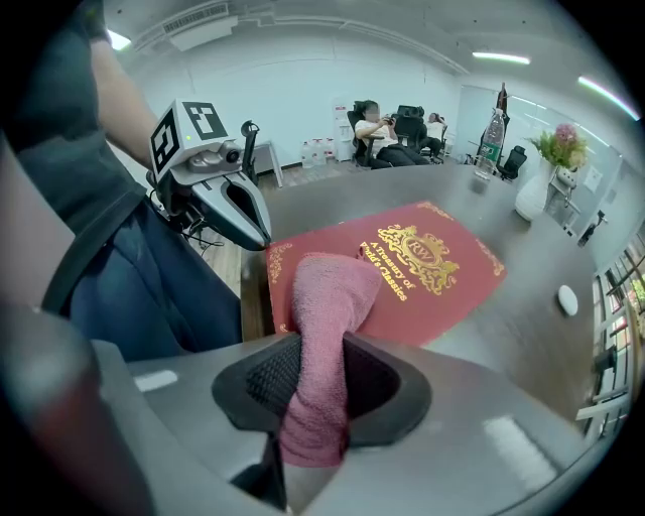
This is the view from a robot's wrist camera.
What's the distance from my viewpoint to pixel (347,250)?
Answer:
roughly 0.171 m
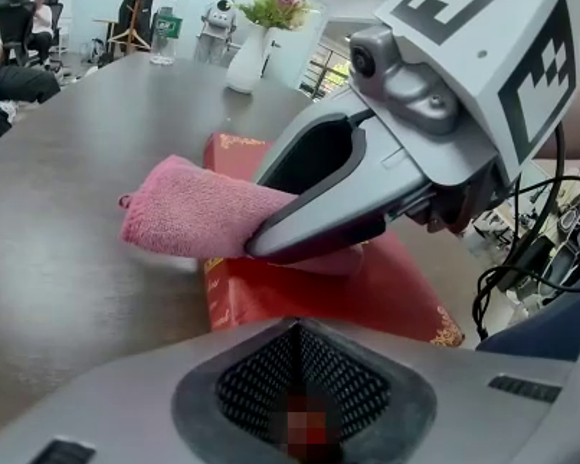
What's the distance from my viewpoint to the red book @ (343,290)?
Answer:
roughly 0.143 m
